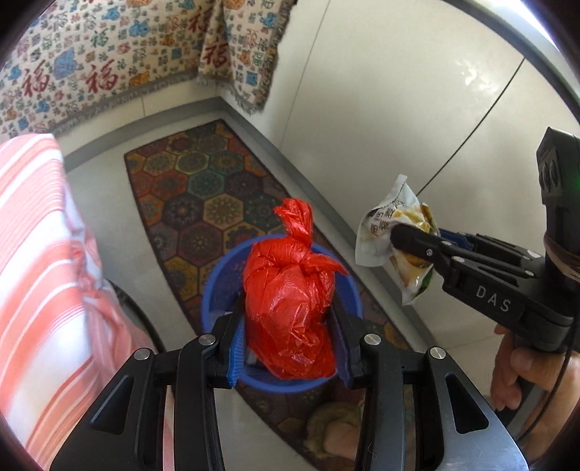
<question>Next, the distance between point (130, 240) and point (359, 138). Report lengths in millimeters.</question>
<answer>661</answer>
<question>Next, the distance between point (333, 246) and point (224, 190). Report lengths in millimeters.</question>
<answer>389</answer>
<question>Next, the distance between point (367, 240) and point (386, 215). Report lengths in millimeters.</question>
<answer>31</answer>
<question>Distance from camera: which is greater, point (292, 94) or point (359, 138)?</question>
<answer>point (292, 94)</answer>
<question>I want the one farther from the camera, point (367, 240) or point (130, 240).</question>
<answer>point (130, 240)</answer>
<question>How far does the camera sit from point (224, 190) (millimeters)?</question>
<answer>693</answer>
<question>Give the depth of point (333, 246) relative to the camera. Report lengths in millimeters.</question>
<answer>688</answer>
<question>Estimate how far from the lens point (386, 215) is. Report lengths in millimeters.</question>
<answer>157</answer>
